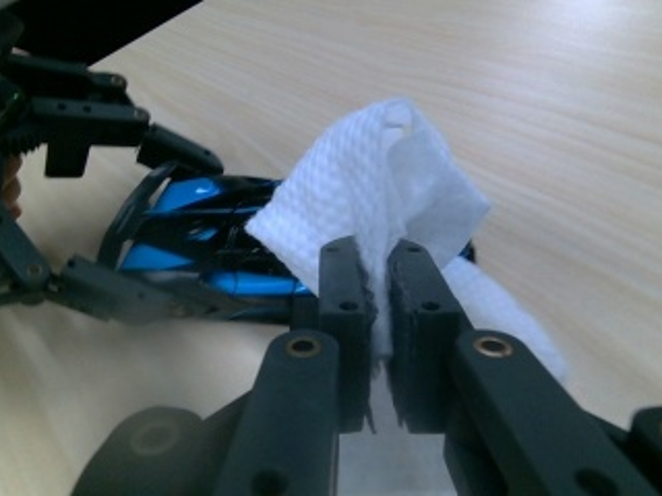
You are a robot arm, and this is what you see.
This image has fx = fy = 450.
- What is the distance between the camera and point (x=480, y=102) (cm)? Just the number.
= 25
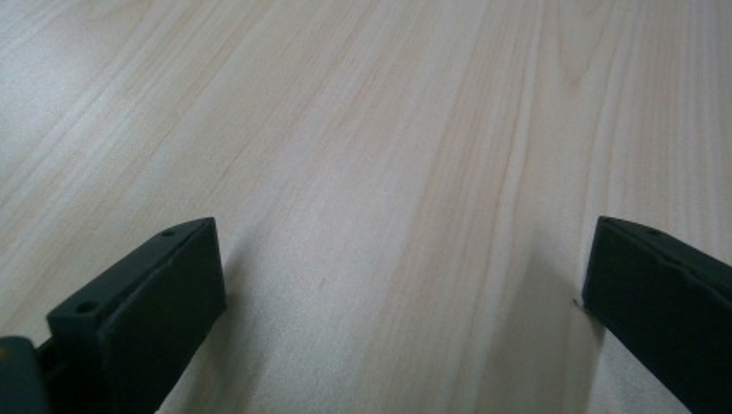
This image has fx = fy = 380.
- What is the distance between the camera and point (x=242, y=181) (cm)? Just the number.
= 11
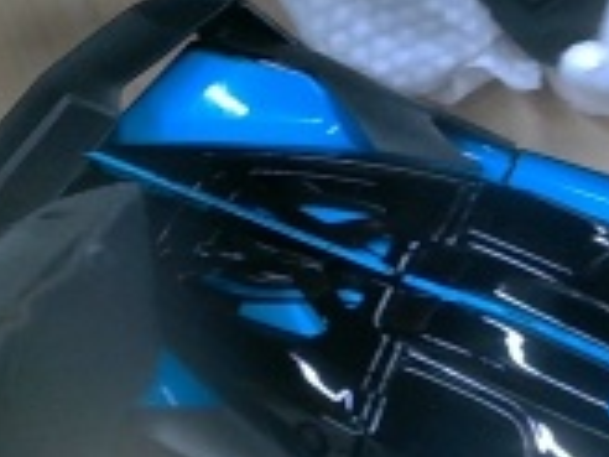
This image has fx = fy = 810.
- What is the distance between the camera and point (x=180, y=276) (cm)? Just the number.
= 10
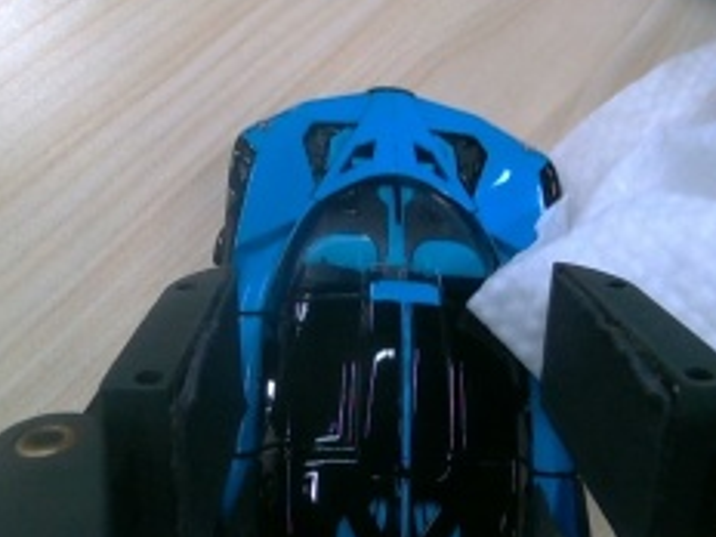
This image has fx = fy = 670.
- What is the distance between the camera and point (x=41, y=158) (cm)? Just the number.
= 16
